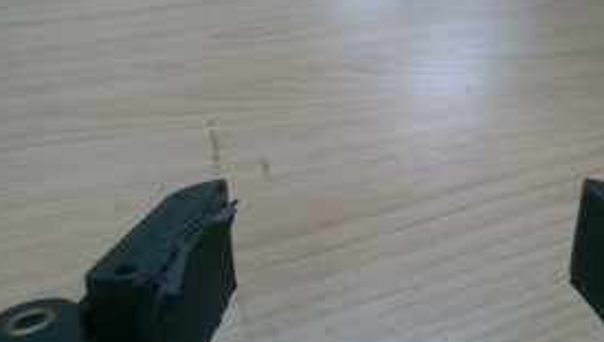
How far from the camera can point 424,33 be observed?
0.303 m

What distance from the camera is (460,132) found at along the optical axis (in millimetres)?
236

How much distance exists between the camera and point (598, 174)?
21.3 centimetres

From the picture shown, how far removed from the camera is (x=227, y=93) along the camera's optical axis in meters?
0.262

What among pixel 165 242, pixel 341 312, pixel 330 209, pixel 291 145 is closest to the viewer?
pixel 165 242

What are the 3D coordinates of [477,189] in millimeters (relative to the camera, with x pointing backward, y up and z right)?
(-209, -8, 80)

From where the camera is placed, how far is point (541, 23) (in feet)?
1.023

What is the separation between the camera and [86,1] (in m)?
0.336

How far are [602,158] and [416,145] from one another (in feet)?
0.305

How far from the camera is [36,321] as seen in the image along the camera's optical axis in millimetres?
67

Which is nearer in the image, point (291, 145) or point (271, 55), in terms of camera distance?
point (291, 145)

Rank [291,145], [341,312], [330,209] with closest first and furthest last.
[341,312], [330,209], [291,145]

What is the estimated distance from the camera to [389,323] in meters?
0.166

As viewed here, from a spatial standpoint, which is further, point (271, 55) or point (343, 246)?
point (271, 55)

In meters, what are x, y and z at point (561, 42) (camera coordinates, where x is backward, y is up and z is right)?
(-0.294, 0.084, 0.168)

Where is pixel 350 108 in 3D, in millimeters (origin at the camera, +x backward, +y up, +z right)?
(-251, 33, 26)

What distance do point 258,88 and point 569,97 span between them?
6.86 inches

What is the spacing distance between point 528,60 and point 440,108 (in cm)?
7.9

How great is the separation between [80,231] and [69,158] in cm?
4.6

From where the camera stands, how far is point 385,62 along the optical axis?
28.0 cm

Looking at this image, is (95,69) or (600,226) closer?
(600,226)

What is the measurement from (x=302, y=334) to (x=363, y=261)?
0.038m

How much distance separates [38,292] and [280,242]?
0.287ft
